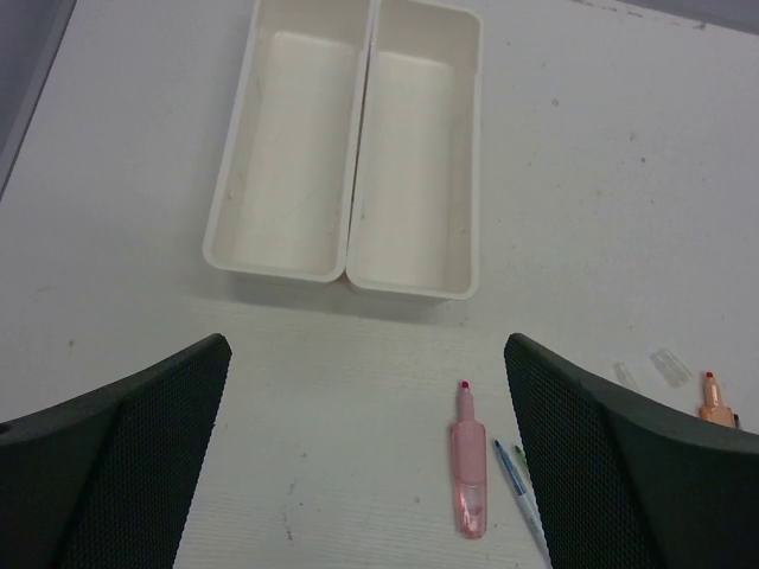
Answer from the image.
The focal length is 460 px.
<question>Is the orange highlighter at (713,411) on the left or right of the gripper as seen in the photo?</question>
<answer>Right</answer>
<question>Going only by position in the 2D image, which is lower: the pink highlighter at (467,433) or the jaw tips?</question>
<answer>The pink highlighter at (467,433)</answer>
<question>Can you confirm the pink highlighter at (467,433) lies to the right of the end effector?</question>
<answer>Yes</answer>
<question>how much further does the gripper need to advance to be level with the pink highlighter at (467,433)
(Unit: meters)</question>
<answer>0.074 m</answer>
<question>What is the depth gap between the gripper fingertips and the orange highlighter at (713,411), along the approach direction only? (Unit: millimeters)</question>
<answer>107 mm</answer>
